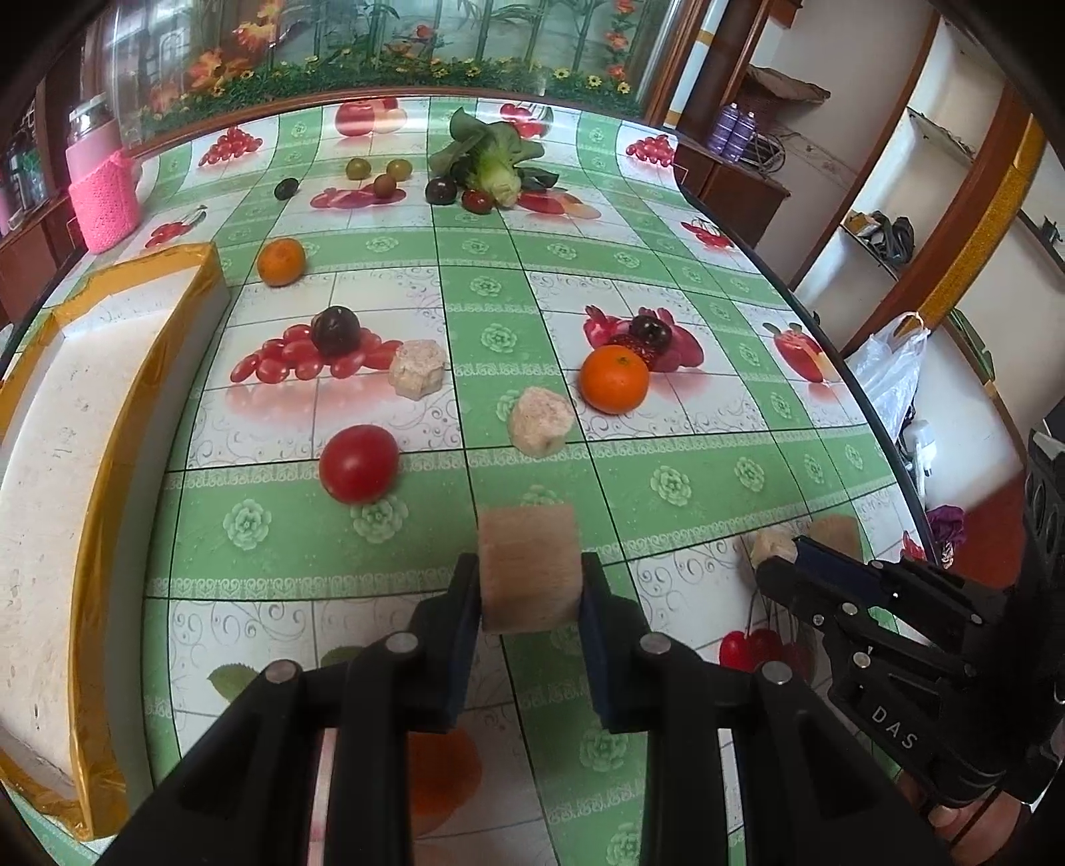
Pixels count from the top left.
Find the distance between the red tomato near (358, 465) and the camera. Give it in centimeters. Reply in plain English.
Seen from the camera, the red tomato near (358, 465) lies at a depth of 13.7 cm.

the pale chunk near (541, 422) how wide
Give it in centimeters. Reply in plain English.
A grasp on the pale chunk near (541, 422) requires a jaw opening of about 2.7 cm.

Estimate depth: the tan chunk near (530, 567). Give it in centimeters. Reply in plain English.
In this image, the depth of the tan chunk near (530, 567) is roughly 10.1 cm.

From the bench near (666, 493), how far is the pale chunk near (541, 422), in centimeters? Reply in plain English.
The estimated distance from the pale chunk near (541, 422) to the bench near (666, 493) is 7.0 cm.

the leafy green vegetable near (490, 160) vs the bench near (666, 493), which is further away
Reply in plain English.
Of the pair the leafy green vegetable near (490, 160) and the bench near (666, 493), the one farther out is the leafy green vegetable.

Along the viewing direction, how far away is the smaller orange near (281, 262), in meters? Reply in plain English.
In camera coordinates, the smaller orange near (281, 262) has a depth of 0.194 m.

